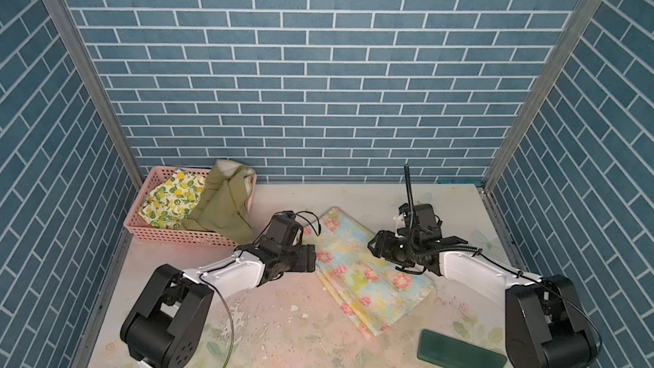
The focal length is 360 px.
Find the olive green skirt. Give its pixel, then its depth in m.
(223, 205), 1.075 m
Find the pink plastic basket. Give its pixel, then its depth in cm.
(195, 205), 114.7 cm
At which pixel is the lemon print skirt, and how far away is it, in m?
(163, 199), 1.145 m
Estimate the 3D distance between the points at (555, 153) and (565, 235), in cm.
21.9
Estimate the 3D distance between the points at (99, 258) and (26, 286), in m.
0.286
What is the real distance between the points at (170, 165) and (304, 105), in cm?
49.8
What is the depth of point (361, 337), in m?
0.903
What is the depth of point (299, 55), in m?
0.934
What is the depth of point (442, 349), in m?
0.871
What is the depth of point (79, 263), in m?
0.935
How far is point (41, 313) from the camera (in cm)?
79.1
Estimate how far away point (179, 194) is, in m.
1.173
